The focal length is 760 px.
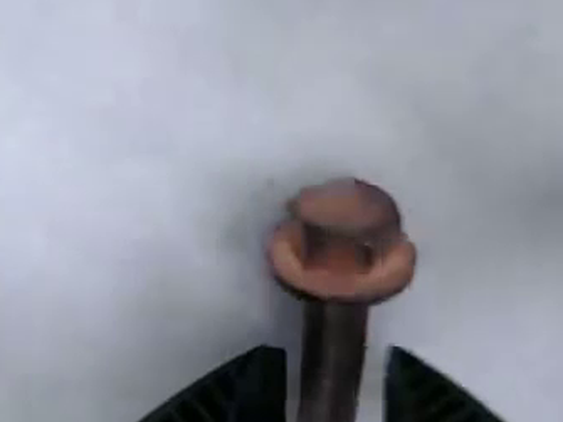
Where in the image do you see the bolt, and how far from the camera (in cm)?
(340, 241), 11.1 cm

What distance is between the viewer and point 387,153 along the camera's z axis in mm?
119

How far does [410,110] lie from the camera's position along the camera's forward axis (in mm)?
116

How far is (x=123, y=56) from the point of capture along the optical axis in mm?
112

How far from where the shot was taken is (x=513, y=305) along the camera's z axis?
0.131m

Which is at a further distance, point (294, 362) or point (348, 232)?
point (294, 362)

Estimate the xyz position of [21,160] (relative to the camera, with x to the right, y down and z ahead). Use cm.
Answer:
(-3.9, -0.7, 11.9)

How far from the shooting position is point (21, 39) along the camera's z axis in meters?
0.110

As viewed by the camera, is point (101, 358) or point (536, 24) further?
point (101, 358)

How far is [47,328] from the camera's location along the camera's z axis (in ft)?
0.435

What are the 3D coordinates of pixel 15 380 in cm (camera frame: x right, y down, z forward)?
(-4.7, 3.1, 13.8)

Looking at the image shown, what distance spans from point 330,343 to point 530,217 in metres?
0.039

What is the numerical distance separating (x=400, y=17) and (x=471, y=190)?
0.030 meters

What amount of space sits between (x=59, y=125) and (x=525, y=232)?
0.076 metres

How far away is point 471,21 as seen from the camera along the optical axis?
0.109 m

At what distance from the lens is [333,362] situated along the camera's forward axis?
0.397 feet

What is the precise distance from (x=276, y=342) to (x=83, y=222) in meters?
0.039
